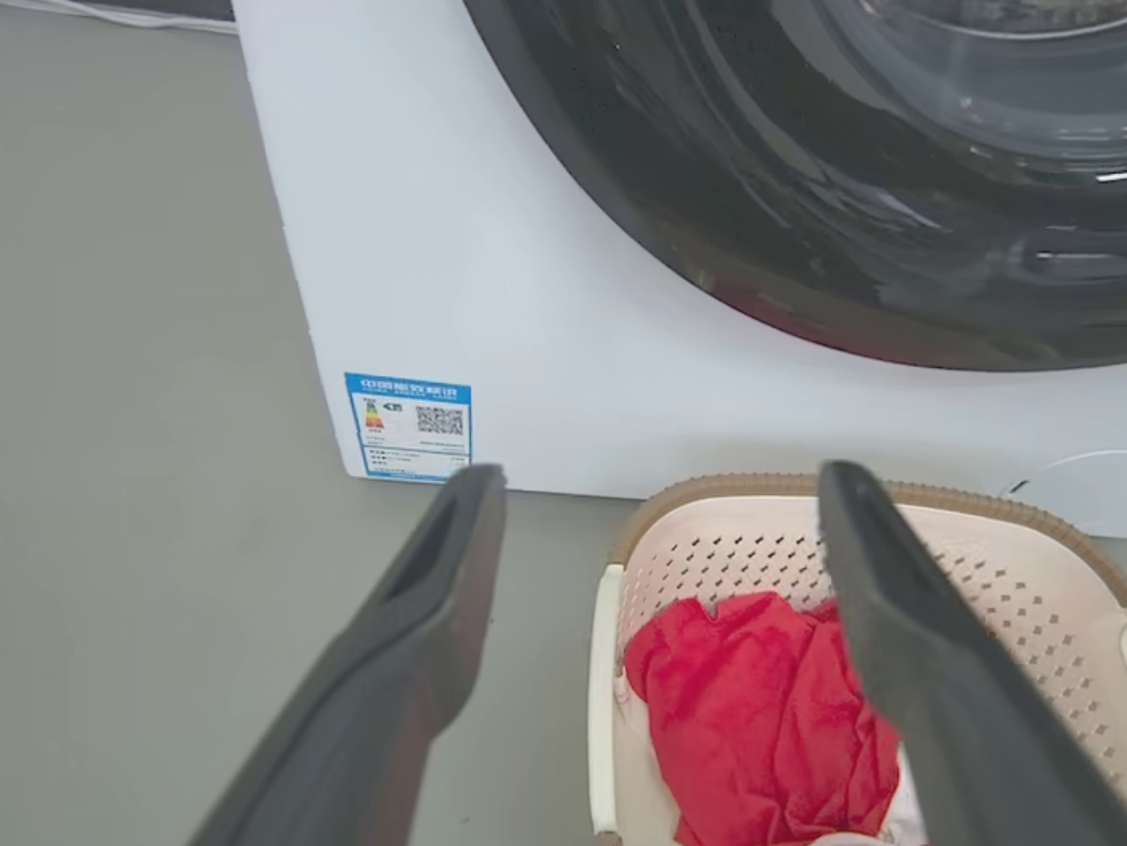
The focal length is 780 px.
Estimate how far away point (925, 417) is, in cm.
45.7
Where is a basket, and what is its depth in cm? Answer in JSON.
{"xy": [722, 536], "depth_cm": 45.3}
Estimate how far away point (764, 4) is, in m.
0.278
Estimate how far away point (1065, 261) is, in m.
0.351
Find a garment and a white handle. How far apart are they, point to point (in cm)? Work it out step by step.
Garment: pixel (780, 758), depth: about 43.7 cm
White handle: pixel (616, 573), depth: about 37.7 cm
Difference across the image: about 14.8 cm
Depth difference = 43.7 - 37.7 = 6.0 cm
Distance = sqrt(difference across the image^2 + depth difference^2) = sqrt(14.8^2 + 6.0^2) = 16.0 cm
